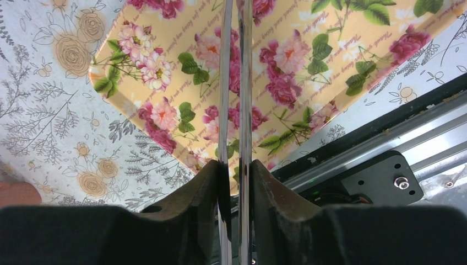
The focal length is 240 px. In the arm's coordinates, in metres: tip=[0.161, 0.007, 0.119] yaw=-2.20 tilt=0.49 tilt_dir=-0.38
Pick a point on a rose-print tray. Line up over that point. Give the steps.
Rose-print tray: pixel (331, 44)
Going straight down, the gripper lands at: (249, 110)
Offset right in the image ≈ 0.075 m
Offset up in the image ≈ 0.066 m
Image right, in the arm's axes = (cos(yaw), sin(yaw)) = (cos(-2.20), sin(-2.20)) = (-0.589, -0.808)
Image up, in the arm's axes = (-sin(yaw), cos(yaw)) = (0.808, -0.589)
Move = offset right × image right + offset up × image up = 0.075 × (-0.589, -0.808) + 0.066 × (0.808, -0.589) = (0.009, -0.099) m
Target = tip + move = (0.161, 0.007) + (0.009, -0.099) = (0.170, -0.092) m
Length of the move = √(0.009² + (-0.099)²) = 0.099 m
Lined up already (within 0.02 m)? 0.099 ≥ 0.02, so no
